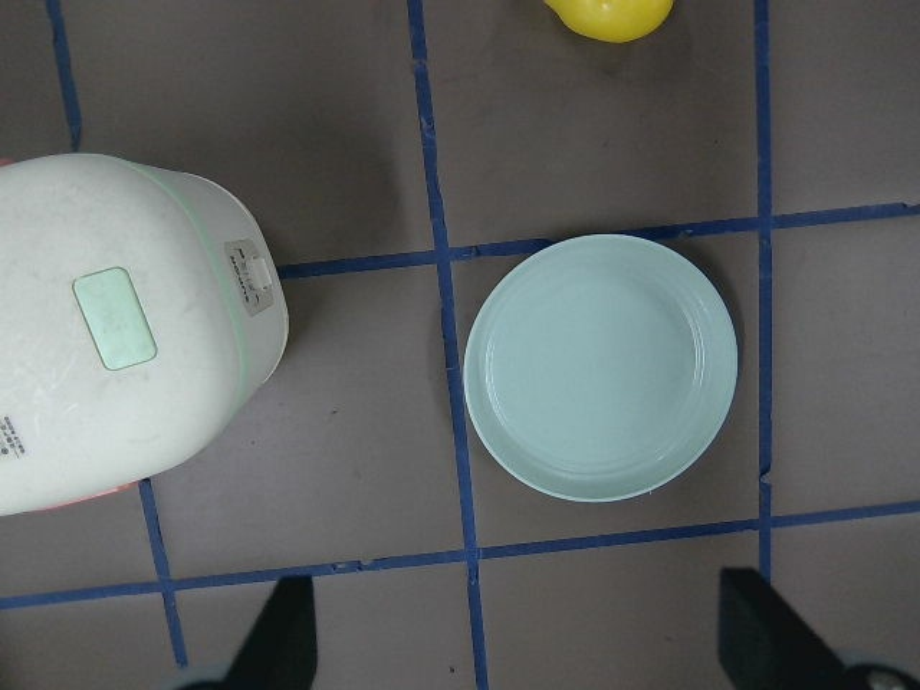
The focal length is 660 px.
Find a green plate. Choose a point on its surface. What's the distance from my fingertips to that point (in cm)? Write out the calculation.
Where the fingertips would meet: pixel (513, 590), depth ~ 16.0 cm
Green plate: pixel (601, 362), depth ~ 50.3 cm
Ahead = object depth - fingertip depth = 50.3 - 16.0 = 34.3 cm
Right of the fingertips ~ 9.0 cm
Down from the fingertips ~ -4.3 cm
Straight-line distance = sqrt(ahead**2 + right**2 + down**2) = sqrt(34.3**2 + 9.0**2 + (-4.3)**2) = 35.7 cm
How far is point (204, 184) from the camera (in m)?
0.40
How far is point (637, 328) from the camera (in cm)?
49.8
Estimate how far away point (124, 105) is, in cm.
46.2
